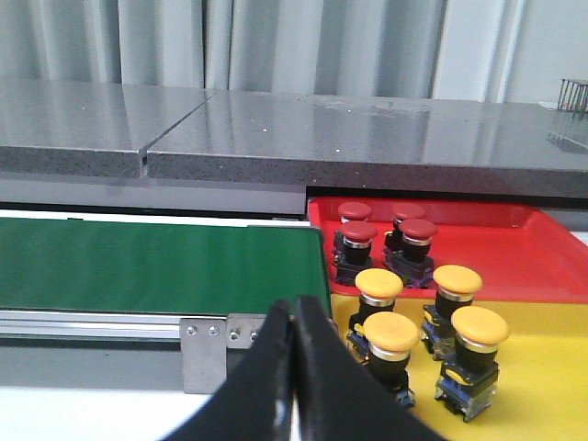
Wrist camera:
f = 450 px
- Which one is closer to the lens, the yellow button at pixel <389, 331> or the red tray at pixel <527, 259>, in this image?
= yellow button
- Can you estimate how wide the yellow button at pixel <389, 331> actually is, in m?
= 0.037
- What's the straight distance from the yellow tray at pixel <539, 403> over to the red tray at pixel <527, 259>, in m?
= 0.253
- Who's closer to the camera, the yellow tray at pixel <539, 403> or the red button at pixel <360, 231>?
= yellow tray
